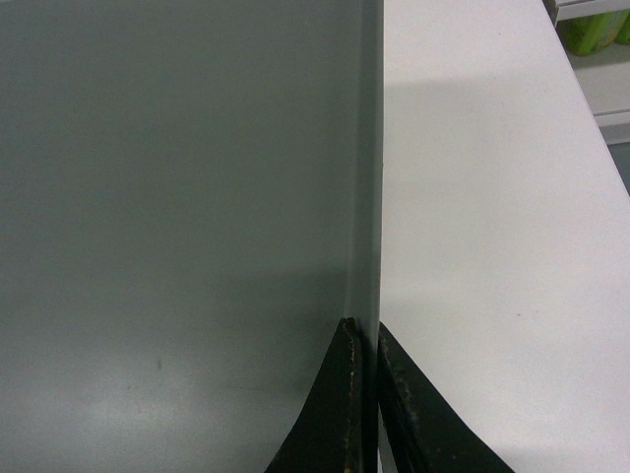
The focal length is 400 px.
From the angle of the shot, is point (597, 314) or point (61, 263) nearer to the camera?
point (61, 263)

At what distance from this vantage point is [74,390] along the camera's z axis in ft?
0.362

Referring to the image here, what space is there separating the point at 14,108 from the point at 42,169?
0.033m

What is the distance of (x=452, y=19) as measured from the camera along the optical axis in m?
0.322

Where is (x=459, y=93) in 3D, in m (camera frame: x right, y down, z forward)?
(0.101, -0.111, 0.289)

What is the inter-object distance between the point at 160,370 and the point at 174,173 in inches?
2.45

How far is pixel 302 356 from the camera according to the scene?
107 millimetres

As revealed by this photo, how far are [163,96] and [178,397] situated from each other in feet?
0.342

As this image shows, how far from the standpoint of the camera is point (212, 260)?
0.385ft

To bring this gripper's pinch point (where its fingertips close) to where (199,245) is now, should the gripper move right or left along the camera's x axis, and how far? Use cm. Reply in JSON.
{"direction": "left", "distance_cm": 4.7}

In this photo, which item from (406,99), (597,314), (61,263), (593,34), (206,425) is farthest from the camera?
(593,34)

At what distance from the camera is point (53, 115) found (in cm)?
14.6

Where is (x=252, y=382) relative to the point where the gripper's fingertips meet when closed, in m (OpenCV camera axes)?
(-0.028, 0.015, 0.005)

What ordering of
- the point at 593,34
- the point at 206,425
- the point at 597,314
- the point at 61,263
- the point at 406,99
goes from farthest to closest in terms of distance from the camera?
1. the point at 593,34
2. the point at 406,99
3. the point at 597,314
4. the point at 61,263
5. the point at 206,425

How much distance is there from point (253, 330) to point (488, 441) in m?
0.152

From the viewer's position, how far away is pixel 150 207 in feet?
0.417

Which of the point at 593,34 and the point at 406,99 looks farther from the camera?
the point at 593,34

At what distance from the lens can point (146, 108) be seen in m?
0.141

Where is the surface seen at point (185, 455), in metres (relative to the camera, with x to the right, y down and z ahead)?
(-0.036, 0.056, 0.102)

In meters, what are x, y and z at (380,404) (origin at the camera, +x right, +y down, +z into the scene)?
(0.012, 0.035, 0.085)

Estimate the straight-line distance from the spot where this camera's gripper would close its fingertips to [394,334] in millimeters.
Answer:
130

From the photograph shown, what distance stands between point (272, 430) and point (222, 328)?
1.20 inches

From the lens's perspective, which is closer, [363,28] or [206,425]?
[206,425]

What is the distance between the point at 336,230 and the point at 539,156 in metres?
0.200

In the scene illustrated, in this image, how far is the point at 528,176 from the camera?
9.91 inches

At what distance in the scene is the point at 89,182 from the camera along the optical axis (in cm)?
13.4

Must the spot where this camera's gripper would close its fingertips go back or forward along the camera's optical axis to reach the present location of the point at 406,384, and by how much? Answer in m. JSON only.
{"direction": "back", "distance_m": 0.026}
